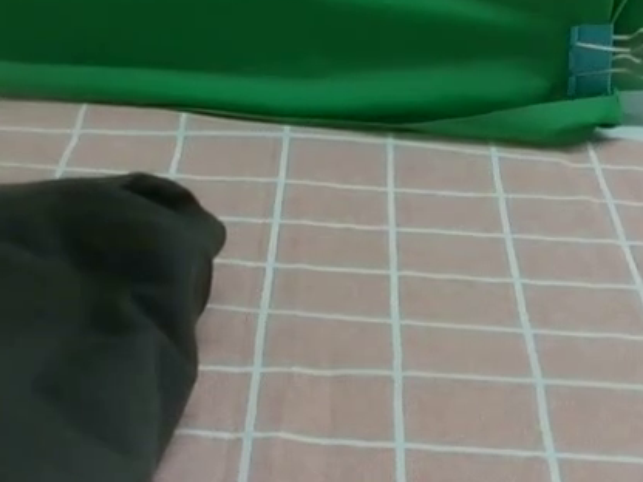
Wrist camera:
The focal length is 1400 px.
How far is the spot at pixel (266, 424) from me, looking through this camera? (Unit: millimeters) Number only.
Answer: 442
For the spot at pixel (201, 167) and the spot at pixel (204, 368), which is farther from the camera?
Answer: spot at pixel (201, 167)
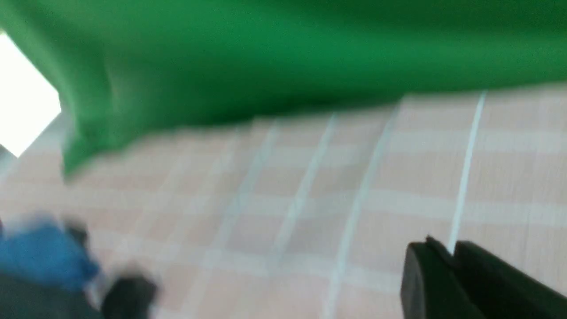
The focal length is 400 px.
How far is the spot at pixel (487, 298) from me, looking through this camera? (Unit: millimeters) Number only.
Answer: 87
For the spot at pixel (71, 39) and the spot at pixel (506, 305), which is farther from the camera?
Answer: spot at pixel (71, 39)
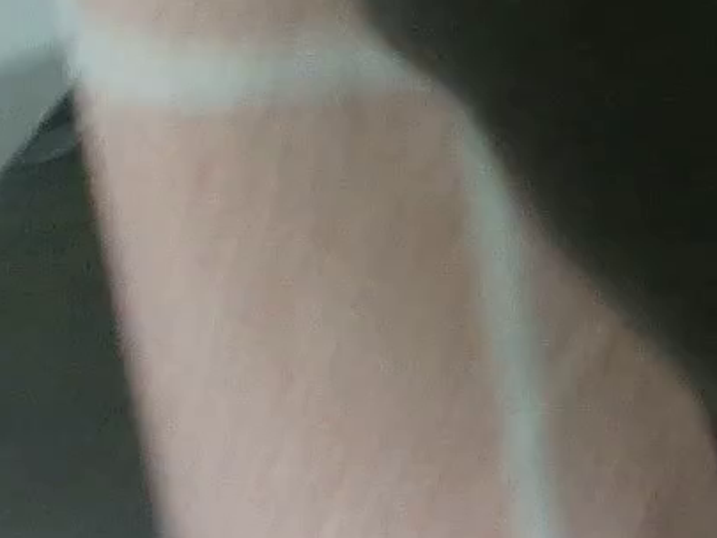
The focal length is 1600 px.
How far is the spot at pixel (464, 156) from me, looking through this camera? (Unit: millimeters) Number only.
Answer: 104
